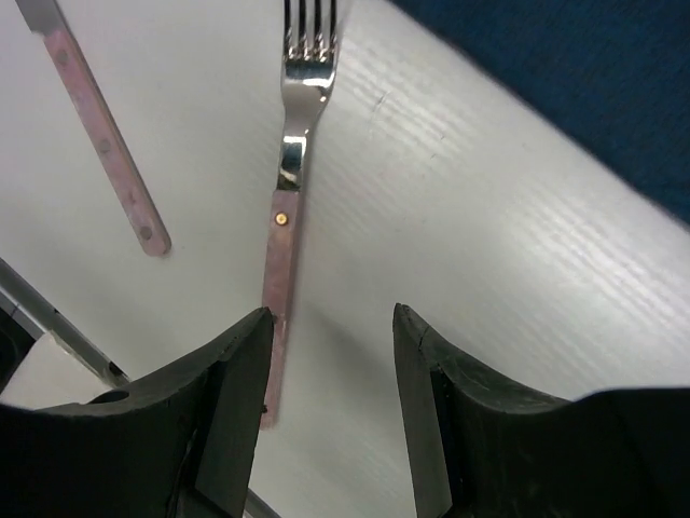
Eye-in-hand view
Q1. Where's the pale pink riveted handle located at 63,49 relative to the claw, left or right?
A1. left

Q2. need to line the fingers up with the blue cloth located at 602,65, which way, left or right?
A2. right

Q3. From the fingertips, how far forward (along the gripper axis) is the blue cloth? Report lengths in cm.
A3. 7.8 centimeters

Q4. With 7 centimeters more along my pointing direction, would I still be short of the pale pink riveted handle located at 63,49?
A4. yes

